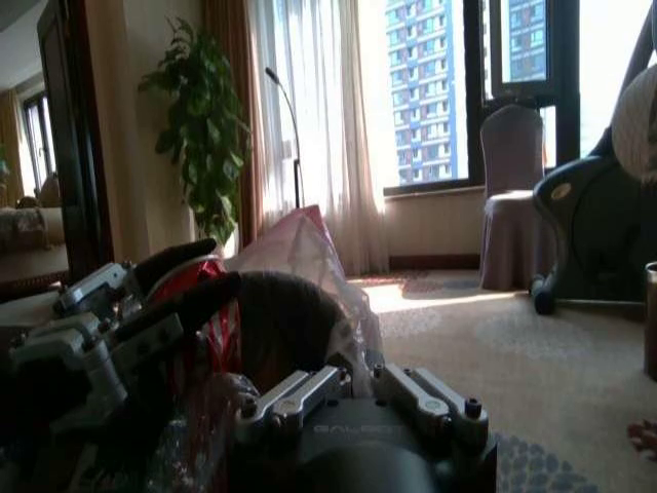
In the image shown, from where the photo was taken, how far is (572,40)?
226.8 cm

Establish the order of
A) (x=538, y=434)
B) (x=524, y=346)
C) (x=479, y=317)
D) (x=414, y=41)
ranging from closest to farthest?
(x=538, y=434)
(x=524, y=346)
(x=479, y=317)
(x=414, y=41)

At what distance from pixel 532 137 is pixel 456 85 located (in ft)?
2.197

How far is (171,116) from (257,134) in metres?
0.829

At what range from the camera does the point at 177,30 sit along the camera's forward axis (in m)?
3.052

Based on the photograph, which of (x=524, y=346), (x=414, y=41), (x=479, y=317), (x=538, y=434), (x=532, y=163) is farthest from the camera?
(x=414, y=41)

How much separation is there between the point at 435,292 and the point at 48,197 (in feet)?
14.979

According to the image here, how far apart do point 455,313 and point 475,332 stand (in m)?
0.231

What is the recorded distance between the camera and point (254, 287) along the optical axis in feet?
0.788

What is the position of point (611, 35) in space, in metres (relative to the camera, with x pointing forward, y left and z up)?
(2.196, -1.862, 1.084)

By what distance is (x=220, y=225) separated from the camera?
8.939 feet

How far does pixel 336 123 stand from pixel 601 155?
1916 mm

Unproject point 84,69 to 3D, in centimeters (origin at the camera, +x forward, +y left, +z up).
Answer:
(274.6, 203.6, 114.3)

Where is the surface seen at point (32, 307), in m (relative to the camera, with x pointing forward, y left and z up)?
(2.997, 2.691, -0.366)

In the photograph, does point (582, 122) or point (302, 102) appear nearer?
point (582, 122)

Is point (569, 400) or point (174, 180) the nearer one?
point (569, 400)

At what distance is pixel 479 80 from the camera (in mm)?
2589

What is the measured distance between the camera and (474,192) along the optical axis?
2539 mm

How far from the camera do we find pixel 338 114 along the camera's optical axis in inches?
114.67

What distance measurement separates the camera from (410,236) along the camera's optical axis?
279.0 centimetres

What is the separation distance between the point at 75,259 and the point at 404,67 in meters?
3.284

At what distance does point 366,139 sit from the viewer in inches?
109.97

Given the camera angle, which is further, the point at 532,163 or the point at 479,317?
the point at 532,163
